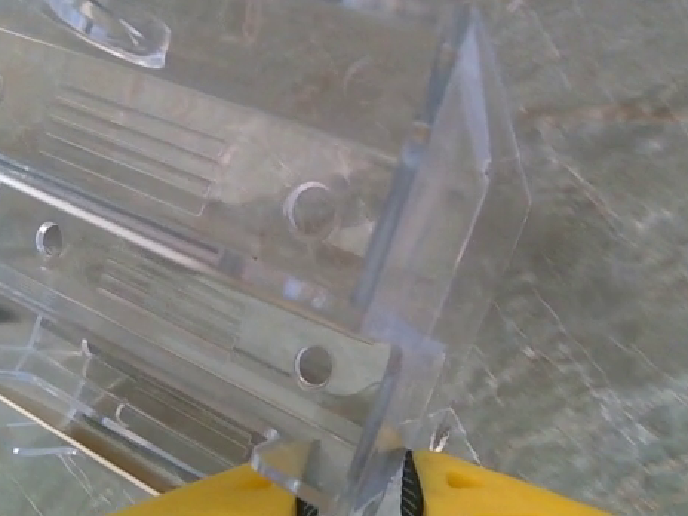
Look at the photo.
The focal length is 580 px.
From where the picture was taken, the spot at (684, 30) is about 0.120 meters away.
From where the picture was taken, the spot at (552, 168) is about 0.128 meters away.
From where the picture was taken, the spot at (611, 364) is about 0.122 meters away.
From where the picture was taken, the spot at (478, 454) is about 0.131 meters away.
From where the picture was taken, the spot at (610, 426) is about 0.122 meters away.
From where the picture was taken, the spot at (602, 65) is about 0.126 meters away.
